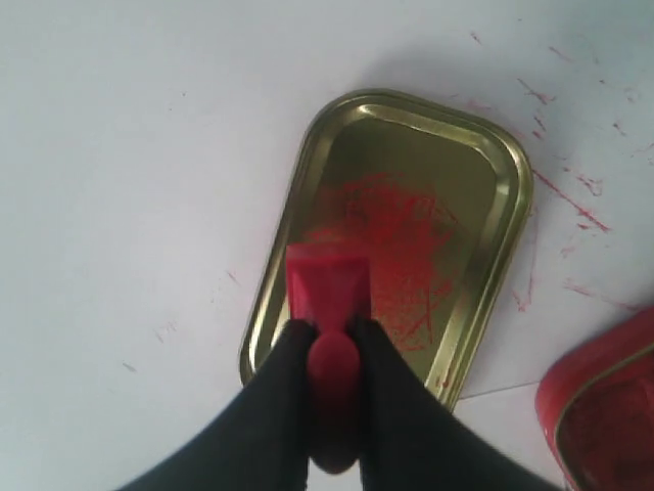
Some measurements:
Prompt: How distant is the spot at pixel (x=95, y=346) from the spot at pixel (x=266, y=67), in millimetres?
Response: 133 mm

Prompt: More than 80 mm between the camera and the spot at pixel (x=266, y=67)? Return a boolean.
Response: true

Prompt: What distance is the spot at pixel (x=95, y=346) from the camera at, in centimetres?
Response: 20.9 cm

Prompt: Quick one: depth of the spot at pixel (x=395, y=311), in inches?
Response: 7.9 in

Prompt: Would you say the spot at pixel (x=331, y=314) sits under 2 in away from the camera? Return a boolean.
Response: false

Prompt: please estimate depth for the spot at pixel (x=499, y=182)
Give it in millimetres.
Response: 191 mm

